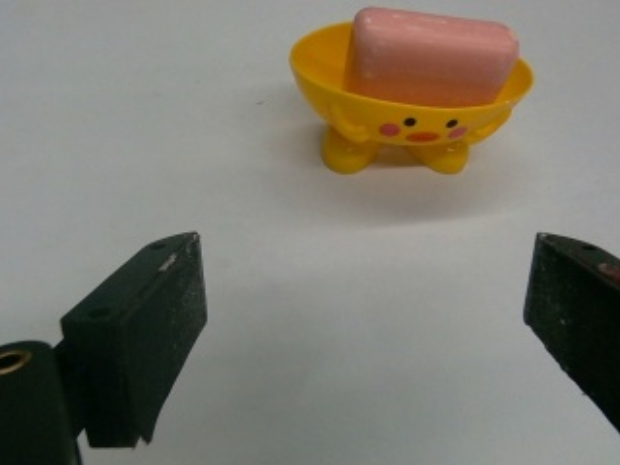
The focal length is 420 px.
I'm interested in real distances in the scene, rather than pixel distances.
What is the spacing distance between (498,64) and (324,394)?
0.166m

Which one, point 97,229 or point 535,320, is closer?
point 535,320

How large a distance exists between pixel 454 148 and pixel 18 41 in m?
0.286

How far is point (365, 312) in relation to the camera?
0.191m

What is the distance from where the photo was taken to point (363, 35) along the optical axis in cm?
18.5

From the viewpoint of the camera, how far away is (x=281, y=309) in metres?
0.189

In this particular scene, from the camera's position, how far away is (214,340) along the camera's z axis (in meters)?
0.178

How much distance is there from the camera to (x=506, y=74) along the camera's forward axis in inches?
7.67

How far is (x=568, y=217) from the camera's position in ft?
0.774

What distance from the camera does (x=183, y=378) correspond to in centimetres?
16.8

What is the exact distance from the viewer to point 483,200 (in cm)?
23.8

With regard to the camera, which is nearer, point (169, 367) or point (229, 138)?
point (169, 367)

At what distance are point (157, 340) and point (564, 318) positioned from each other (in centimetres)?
8.0

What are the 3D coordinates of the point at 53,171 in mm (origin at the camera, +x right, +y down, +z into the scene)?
(-132, -31, 221)

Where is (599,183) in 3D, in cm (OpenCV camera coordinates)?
(18.2, -3.1, 25.6)

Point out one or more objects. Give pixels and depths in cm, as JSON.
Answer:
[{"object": "yellow duck-faced dish", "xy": [409, 109], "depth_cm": 19.0}, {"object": "pink soap bar", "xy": [433, 51], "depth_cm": 18.7}]

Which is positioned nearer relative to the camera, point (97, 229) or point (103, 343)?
point (103, 343)

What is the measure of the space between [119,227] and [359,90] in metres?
0.133
